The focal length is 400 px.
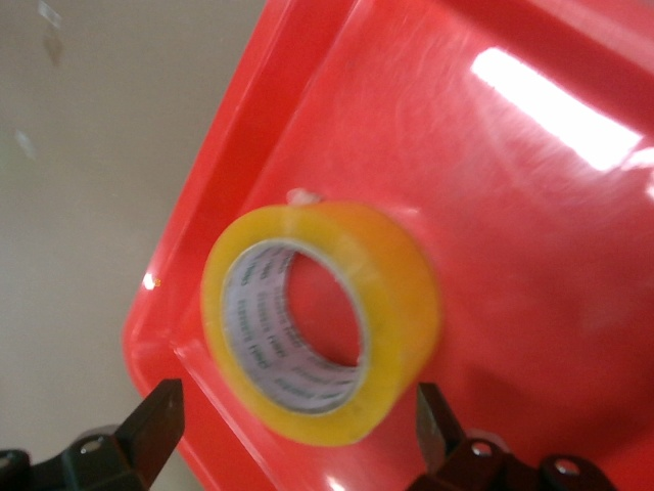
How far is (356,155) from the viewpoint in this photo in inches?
7.89

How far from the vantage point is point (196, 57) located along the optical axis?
0.254m

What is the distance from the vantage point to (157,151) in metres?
0.289

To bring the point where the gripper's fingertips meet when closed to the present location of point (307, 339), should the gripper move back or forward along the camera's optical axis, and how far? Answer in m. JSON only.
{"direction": "forward", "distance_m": 0.071}

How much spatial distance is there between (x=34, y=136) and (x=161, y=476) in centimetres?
34.7

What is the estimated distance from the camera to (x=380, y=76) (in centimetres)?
18.7

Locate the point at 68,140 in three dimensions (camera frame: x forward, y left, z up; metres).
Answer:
(0.354, 0.235, 0.096)

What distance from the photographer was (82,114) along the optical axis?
1.102ft

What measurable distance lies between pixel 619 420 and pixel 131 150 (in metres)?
0.341

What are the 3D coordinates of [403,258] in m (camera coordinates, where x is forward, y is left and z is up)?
(0.173, -0.032, -0.005)

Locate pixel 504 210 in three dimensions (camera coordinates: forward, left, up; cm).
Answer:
(16.7, -7.4, 1.6)

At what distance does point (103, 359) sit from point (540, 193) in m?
0.394

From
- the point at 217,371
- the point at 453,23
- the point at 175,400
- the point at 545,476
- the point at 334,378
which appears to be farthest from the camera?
the point at 217,371

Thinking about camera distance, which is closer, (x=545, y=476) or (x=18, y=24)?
(x=545, y=476)

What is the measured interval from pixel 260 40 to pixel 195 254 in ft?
0.447

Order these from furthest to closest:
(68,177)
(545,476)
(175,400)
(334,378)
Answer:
(68,177) > (334,378) > (175,400) > (545,476)

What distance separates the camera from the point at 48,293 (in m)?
0.422

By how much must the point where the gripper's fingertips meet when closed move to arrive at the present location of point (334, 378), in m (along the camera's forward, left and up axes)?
(0.043, -0.013, -0.009)

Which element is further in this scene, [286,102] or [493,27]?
[286,102]

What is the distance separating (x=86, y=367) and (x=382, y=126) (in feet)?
1.274

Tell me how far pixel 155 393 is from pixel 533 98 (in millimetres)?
178

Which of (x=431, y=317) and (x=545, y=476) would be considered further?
(x=431, y=317)

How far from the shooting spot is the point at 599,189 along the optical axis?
14.7 centimetres

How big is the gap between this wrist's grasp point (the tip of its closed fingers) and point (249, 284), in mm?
67

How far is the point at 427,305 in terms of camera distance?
0.578ft

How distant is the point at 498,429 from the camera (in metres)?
0.182

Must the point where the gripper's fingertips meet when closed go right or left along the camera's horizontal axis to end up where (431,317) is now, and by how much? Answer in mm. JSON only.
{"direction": "right", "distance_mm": 57}
